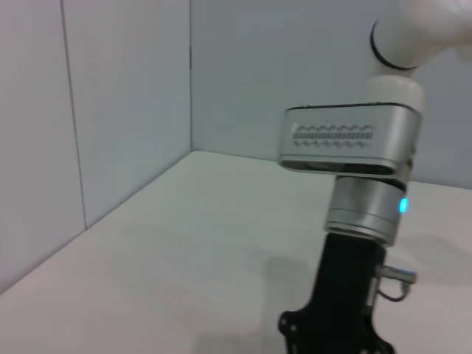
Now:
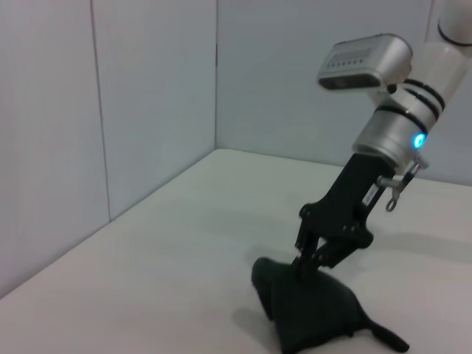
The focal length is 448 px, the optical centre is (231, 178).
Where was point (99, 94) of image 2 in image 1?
[73, 101]
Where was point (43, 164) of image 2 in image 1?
[16, 173]
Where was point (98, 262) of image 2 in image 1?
[75, 270]
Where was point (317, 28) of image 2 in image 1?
[290, 31]
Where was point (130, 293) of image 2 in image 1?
[107, 301]
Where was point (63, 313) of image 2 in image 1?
[40, 324]
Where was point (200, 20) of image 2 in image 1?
[173, 23]
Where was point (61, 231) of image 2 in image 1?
[36, 241]
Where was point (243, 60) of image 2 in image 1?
[217, 62]
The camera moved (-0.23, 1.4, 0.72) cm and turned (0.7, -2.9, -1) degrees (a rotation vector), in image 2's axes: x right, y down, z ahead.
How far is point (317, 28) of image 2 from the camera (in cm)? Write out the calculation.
Same point in image 1: (290, 31)
Lens distortion: small
Without the rotation = (290, 31) rotated by (-0.7, 2.9, 1) degrees = (315, 37)
Disparity in y = 37 - 28 = 9 px, too small to triangulate
Depth ≈ 84.2 cm
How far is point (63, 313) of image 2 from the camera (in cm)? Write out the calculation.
Same point in image 1: (40, 324)
Lens distortion: small
Without the rotation = (40, 324) rotated by (-0.7, 2.9, 1) degrees = (63, 324)
Disparity in y = 324 - 313 = 11 px
Pixels from centre = 324 - 178 = 146 px
Depth = (focal length · move down - pixels from centre · move ahead) / disparity = (448 · 1.4 - 146 · 0.72) / 11 = (627.2 - 105.12) / 11 = 522.08 / 11 = 47.5 cm
